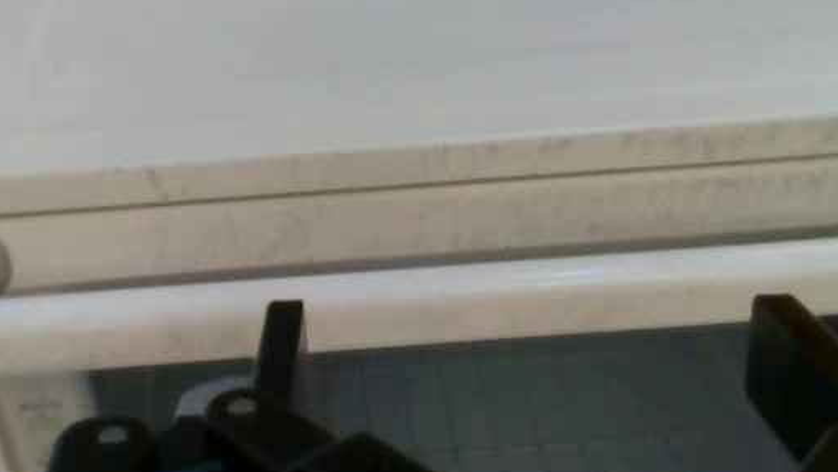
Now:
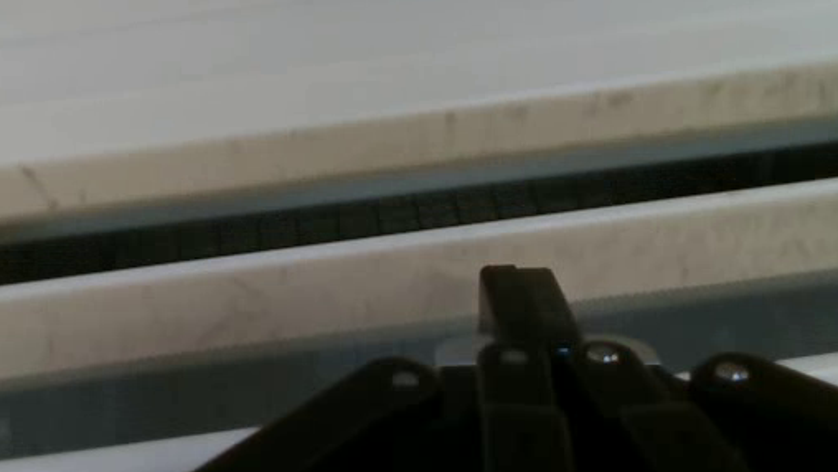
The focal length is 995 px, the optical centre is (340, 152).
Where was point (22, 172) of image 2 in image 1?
[147, 172]
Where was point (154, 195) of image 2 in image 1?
[235, 193]
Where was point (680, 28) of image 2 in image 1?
[610, 97]
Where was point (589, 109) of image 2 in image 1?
[542, 149]
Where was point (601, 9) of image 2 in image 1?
[557, 81]
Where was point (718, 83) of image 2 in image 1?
[633, 135]
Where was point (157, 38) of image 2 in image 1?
[239, 87]
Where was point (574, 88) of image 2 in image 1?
[532, 133]
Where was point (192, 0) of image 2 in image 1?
[264, 62]
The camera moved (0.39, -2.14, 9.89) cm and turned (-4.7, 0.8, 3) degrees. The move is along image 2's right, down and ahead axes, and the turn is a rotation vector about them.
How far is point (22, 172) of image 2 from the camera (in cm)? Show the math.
Same point in image 1: (147, 172)
Lens distortion: small
Corrected for the turn = (147, 172) rotated by (4.7, -0.8, -3) degrees = (131, 101)
Shift in x = 131 − 22 = 109 px
Pixels from centre = 131 − 340 = -209 px
Depth = (focal length × move right − pixels from centre × move ahead) / shift = (995 × 0.39 − (-209) × 9.89) / 109 = (388.05 − (-2067.01)) / 109 = 2455.06 / 109 = 22.5 cm
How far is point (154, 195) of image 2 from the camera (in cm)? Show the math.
Same point in image 1: (235, 193)
Lens distortion: small
Corrected for the turn = (235, 193) rotated by (4.7, -0.8, -3) degrees = (221, 117)
Shift in y = 117 − 195 = -78 px
Pixels from centre = 117 − 152 = -35 px
Depth = (focal length × move down − pixels from centre × move ahead) / shift = (995 × (-2.14) − (-35) × 9.89) / (-78) = (-2129.3 − (-346.15)) / (-78) = -1783.15 / (-78) = 22.9 cm
